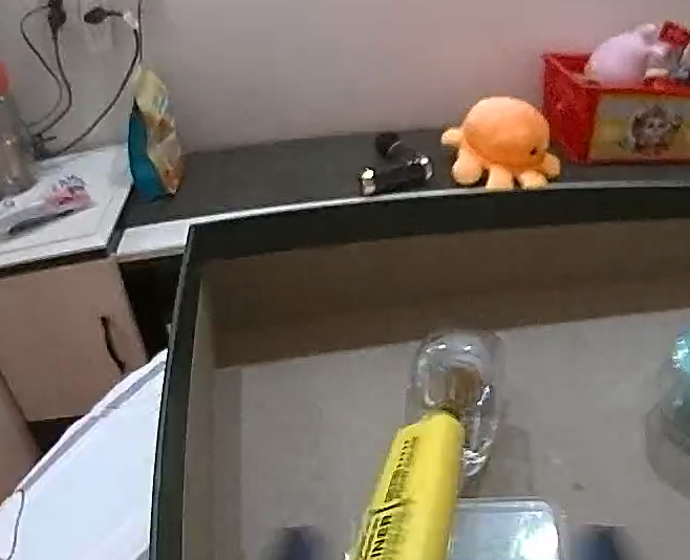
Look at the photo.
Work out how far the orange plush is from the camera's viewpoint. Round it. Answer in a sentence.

The distance from the camera to the orange plush comes out to 102 cm.

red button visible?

No

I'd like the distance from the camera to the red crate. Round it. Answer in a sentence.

From where the picture was taken, the red crate is about 109 cm away.

